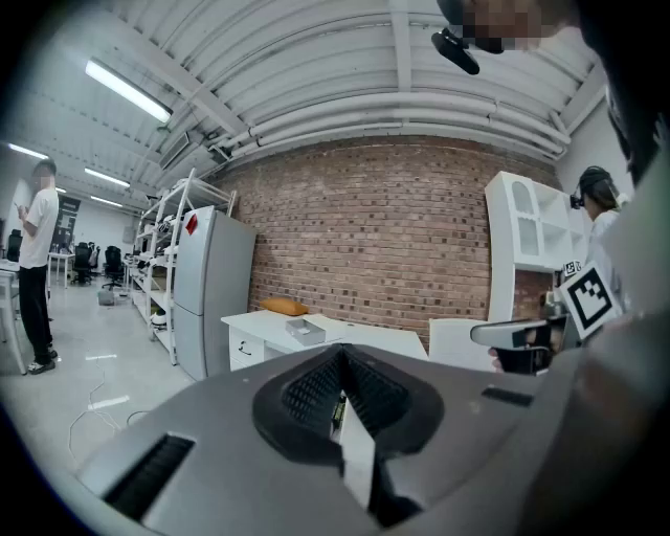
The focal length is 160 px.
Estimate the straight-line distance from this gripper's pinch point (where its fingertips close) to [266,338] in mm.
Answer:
783

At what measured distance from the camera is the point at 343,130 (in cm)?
122.1

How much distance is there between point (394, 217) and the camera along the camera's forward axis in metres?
1.184

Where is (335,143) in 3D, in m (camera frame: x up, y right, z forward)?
(1.296, -0.010, 1.397)

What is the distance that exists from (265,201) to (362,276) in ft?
4.319

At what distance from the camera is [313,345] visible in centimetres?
73.1

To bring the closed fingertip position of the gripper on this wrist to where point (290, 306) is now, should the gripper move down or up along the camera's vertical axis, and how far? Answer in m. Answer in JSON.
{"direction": "down", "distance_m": 0.237}

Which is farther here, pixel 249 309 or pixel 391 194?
pixel 249 309

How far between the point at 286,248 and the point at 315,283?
442mm

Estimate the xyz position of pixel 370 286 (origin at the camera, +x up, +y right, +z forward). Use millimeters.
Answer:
(-142, 260, 1201)

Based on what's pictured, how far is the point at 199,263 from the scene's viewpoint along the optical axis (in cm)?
96.5

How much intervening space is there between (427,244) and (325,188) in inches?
39.93

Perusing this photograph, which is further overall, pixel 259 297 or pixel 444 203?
pixel 259 297

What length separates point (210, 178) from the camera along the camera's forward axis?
6.592 feet

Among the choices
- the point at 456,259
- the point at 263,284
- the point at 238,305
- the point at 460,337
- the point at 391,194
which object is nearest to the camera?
the point at 460,337

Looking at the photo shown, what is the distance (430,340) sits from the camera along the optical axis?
791 millimetres

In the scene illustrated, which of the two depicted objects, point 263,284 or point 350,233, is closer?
point 350,233

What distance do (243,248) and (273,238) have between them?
30.9 centimetres

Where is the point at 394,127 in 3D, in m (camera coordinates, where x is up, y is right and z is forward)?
(1.350, 0.551, 1.162)

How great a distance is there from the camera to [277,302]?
1.212 metres

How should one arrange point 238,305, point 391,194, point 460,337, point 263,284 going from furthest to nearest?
1. point 263,284
2. point 238,305
3. point 391,194
4. point 460,337

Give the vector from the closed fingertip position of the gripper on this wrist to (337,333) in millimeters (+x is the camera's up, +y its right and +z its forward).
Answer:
(-306, -2, 719)

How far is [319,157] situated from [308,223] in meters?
0.742

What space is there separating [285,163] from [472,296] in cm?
220.9

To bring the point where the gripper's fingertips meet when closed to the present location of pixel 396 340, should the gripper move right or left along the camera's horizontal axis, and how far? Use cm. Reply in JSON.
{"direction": "right", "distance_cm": 35.1}

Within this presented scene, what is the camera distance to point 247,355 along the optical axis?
831mm

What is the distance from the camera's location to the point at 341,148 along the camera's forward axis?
137.1 centimetres
